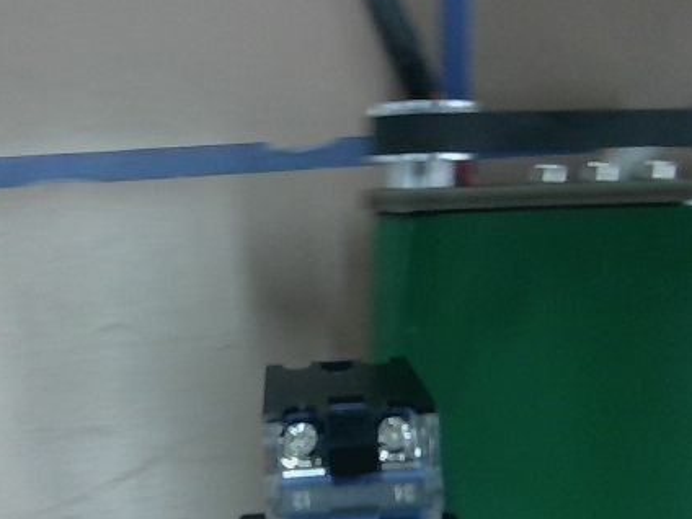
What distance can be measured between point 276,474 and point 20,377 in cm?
16.2

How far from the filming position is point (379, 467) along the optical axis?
0.13 metres

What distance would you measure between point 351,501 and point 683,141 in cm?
14.7

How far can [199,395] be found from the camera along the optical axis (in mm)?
263

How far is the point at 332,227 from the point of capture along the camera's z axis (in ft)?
0.85

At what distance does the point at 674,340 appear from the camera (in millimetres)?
201

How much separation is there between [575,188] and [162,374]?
0.491 ft

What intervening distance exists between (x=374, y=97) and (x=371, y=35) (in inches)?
0.78

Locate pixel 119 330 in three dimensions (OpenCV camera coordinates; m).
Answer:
(-0.078, 0.025, 0.257)

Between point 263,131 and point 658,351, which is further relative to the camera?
point 263,131

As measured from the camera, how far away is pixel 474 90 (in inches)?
10.23

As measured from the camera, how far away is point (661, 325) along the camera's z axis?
0.20 metres

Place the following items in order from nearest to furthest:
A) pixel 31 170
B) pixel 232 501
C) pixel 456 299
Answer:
pixel 456 299 → pixel 31 170 → pixel 232 501

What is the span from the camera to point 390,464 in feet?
0.43

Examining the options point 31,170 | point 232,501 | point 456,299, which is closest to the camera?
point 456,299

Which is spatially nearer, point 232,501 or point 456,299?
point 456,299

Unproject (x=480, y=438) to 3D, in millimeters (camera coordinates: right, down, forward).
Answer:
(35, 47, 198)

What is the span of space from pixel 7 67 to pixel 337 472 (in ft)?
0.61

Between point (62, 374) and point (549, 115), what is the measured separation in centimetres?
17.8

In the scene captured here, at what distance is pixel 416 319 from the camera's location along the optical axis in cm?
19.3

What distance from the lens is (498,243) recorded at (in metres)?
0.19

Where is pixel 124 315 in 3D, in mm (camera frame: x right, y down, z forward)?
(-76, 19, 256)

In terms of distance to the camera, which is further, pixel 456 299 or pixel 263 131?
pixel 263 131
